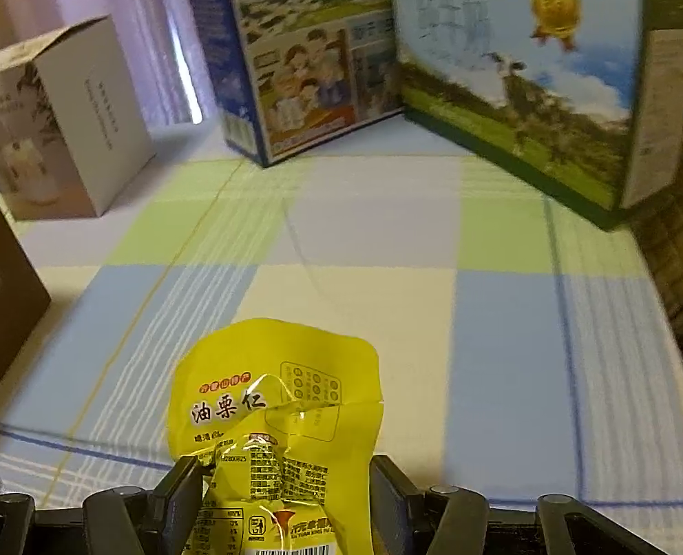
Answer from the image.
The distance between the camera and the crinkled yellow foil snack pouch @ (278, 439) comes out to 4.9 inches.
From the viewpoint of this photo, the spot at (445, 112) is 18.4 inches away.
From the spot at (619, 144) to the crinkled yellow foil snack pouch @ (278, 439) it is 12.4 inches.
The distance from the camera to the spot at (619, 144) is 12.3 inches.
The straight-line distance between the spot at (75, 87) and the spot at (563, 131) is 15.9 inches.
